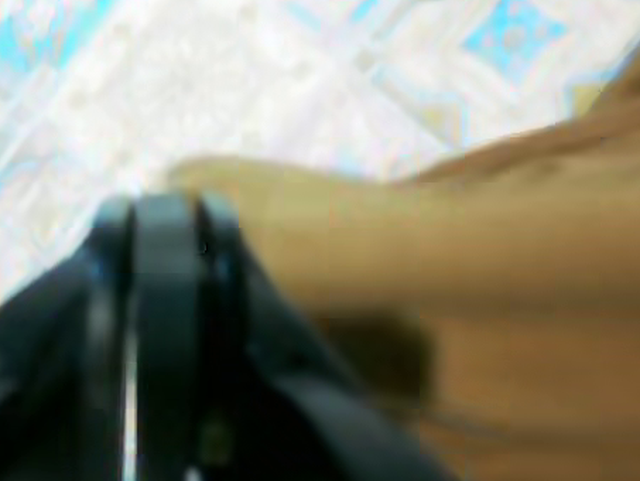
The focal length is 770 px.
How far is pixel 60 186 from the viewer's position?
1.040 ft

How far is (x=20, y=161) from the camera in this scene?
12.59 inches

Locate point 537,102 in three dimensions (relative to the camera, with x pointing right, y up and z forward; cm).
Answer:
(7.6, 4.9, 30.7)

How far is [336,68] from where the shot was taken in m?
0.314

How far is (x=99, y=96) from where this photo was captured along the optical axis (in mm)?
321

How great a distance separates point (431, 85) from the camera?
311mm

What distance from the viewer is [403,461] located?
7.4 cm

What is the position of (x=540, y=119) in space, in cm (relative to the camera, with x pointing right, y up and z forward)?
(7.7, 4.3, 30.6)

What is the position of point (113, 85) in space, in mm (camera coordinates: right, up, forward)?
(-88, 66, 321)

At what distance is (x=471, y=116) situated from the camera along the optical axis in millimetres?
308

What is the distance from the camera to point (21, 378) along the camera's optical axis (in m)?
0.077

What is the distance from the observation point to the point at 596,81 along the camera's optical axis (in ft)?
1.004
